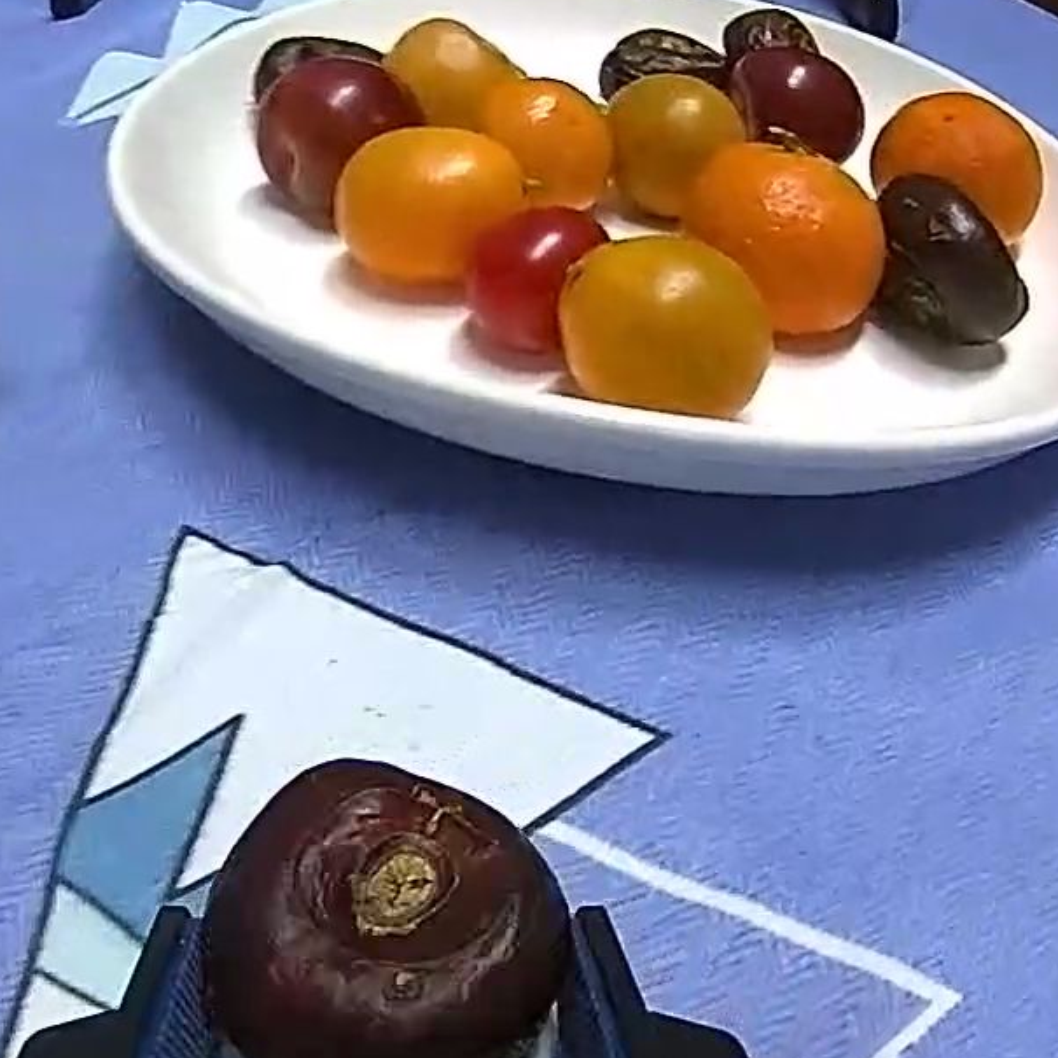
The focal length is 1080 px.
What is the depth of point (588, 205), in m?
0.226
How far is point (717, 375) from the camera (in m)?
0.170
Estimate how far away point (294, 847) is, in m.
0.119
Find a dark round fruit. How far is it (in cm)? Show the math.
Pixel: (383, 929)
Edge pixels: (222, 865), (540, 1024)
Size in the image = sqrt((540 - 222)^2 + (1024 - 865)^2) = 356 px
Real size: about 3.9 cm
Depth = focal length * real size / size in the image = 1080 * 3.9 / 356 = 11.8 cm
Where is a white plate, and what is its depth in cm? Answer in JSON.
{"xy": [189, 156], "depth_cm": 24.3}
